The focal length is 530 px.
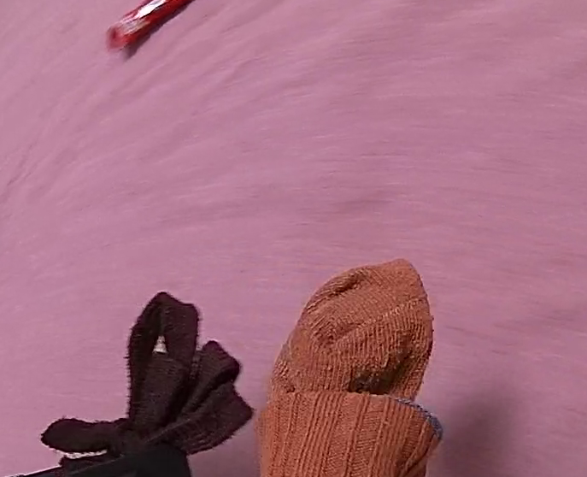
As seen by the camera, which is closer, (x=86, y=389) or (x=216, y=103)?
(x=86, y=389)

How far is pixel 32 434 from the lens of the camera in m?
0.329

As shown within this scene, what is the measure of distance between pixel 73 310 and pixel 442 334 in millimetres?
258

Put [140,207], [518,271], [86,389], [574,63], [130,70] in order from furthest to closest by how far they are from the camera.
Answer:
[130,70]
[140,207]
[86,389]
[574,63]
[518,271]

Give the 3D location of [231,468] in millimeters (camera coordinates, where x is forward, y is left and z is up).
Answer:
(244, 32, -113)

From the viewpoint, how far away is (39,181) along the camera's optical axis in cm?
44.9

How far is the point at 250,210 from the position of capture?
30.6cm

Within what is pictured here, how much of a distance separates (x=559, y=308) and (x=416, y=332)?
0.123 m

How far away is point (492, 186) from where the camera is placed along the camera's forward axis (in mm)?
245

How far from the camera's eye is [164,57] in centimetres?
42.4

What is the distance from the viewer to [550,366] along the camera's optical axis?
0.649 ft

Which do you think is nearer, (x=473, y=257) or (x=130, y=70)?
(x=473, y=257)

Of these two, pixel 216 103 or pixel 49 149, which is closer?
pixel 216 103

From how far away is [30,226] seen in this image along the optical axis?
0.427 metres

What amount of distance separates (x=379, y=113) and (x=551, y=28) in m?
0.119

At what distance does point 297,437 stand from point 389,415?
19 millimetres

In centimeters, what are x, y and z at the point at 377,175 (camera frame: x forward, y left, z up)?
(27.6, -4.3, 3.4)

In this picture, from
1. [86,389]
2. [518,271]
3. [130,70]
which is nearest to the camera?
[518,271]

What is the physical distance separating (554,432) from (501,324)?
52 mm

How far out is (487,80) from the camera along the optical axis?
10.73 inches

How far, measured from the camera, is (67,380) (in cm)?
32.8

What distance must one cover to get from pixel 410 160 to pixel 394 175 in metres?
0.012

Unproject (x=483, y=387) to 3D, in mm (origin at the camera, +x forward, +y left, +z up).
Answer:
(207, -81, -61)
